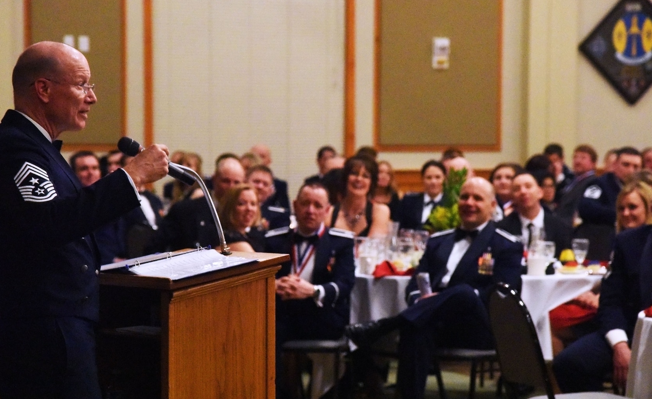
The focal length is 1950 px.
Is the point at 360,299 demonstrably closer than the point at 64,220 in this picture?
No

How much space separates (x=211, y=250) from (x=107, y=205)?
1.02 meters

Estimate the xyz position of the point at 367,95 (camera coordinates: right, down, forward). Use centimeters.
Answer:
(45, -114, 2145)

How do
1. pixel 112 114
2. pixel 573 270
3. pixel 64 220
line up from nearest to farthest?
pixel 64 220 < pixel 573 270 < pixel 112 114

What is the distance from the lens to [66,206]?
4.41m

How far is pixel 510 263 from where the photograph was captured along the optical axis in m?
10.2

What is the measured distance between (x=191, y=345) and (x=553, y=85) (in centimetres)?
1726

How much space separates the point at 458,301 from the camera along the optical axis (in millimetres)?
9802

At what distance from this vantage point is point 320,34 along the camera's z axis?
2133cm

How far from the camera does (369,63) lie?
70.1 ft

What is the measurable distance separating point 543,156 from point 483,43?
4.76 m

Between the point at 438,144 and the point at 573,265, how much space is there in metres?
10.6

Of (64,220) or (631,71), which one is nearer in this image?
(64,220)

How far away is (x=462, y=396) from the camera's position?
1202 centimetres

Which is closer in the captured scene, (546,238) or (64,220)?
(64,220)

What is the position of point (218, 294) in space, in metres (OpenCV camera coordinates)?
(-0.28, 0.25, 5.11)

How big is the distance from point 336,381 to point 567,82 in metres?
12.3

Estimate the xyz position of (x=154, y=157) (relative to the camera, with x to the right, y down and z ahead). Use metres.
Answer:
(-0.40, -0.10, 4.57)

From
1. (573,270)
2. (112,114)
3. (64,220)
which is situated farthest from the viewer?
(112,114)

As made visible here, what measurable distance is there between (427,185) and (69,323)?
423 inches

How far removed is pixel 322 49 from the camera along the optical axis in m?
21.4

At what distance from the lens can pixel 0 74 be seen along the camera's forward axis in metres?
19.8

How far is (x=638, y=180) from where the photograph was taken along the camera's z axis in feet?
36.3
